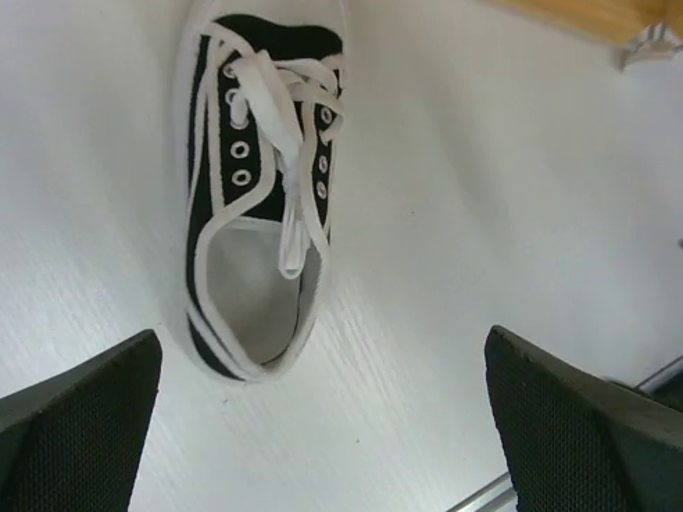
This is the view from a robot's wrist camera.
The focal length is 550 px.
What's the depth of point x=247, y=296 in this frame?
Close to 33.9 cm.
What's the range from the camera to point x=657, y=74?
Around 42.0 cm.
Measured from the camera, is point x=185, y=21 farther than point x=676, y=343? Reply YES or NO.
NO
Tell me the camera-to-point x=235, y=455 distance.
It's 35.2 cm away.
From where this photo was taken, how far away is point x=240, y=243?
Depth: 33.5 cm.
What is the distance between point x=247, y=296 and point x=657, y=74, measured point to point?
34.9 cm or so.
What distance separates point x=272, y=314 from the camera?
Around 34.1 cm.
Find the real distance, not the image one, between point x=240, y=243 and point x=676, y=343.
About 37.4 cm.
